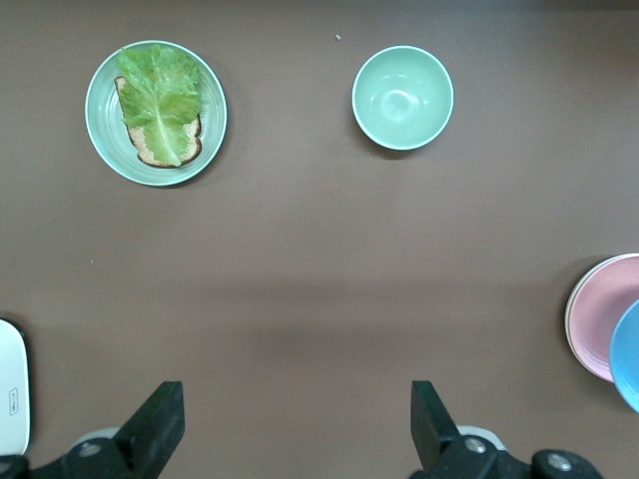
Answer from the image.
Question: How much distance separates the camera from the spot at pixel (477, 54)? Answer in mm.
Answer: ~551 millimetres

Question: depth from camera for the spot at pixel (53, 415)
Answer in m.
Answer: ~0.606 metres

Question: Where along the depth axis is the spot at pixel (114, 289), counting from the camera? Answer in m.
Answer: ~0.586 metres

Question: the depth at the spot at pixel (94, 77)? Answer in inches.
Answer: ~21.1 inches

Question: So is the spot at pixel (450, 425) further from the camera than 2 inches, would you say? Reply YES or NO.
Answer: YES

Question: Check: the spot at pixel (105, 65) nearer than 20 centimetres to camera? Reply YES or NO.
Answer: NO

